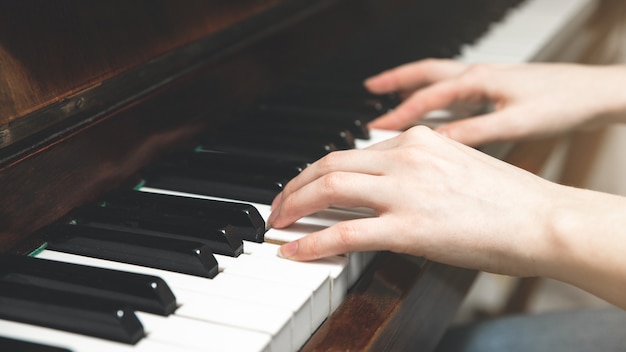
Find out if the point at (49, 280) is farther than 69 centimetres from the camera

No.

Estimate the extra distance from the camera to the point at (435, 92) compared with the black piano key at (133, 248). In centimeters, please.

It's 15.8 centimetres farther away.

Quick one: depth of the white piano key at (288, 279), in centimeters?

Its depth is about 44.9 centimetres.

